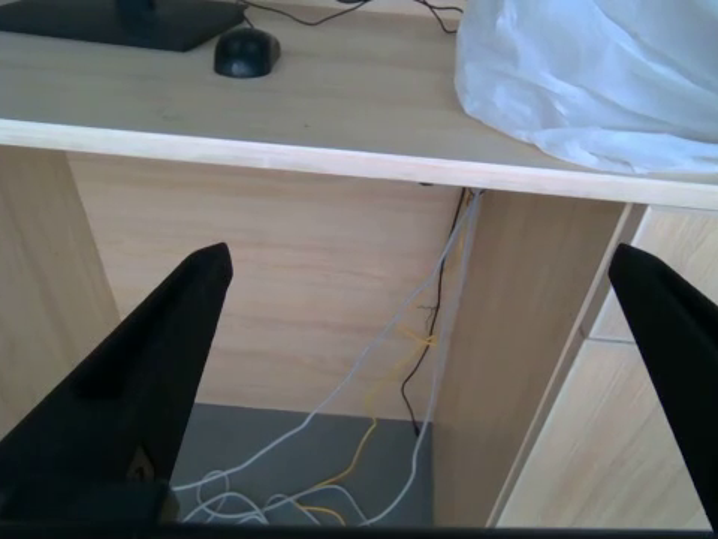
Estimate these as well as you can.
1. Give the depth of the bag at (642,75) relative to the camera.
The bag at (642,75) sits about 0.290 m away.
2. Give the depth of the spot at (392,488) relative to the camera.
The spot at (392,488) sits about 1.059 m away.
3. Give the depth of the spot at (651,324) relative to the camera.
The spot at (651,324) sits about 0.106 m away.
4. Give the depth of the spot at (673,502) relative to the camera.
The spot at (673,502) sits about 0.530 m away.
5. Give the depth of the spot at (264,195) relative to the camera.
The spot at (264,195) sits about 0.865 m away.
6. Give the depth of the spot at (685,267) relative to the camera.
The spot at (685,267) sits about 0.355 m away.
